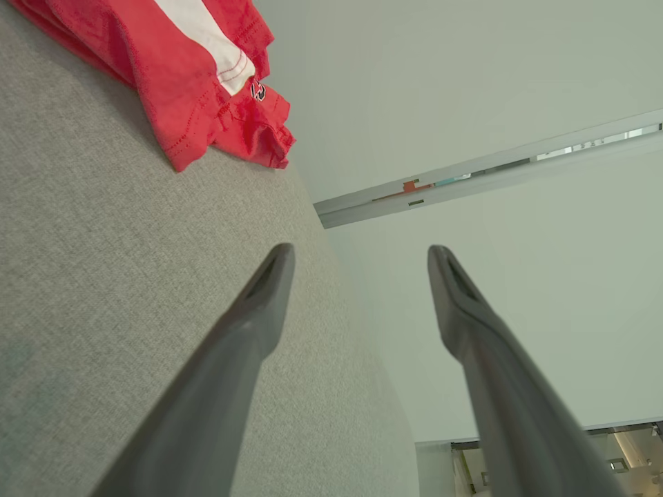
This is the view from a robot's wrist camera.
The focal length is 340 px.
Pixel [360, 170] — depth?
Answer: 74.2cm
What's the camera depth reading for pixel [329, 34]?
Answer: 60.8cm
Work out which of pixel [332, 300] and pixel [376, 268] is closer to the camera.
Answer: pixel [332, 300]
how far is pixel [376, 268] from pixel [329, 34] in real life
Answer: 54.1cm
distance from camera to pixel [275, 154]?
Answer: 32.7cm
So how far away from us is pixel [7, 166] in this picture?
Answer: 14.0cm
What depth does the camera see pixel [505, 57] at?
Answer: 57.9cm
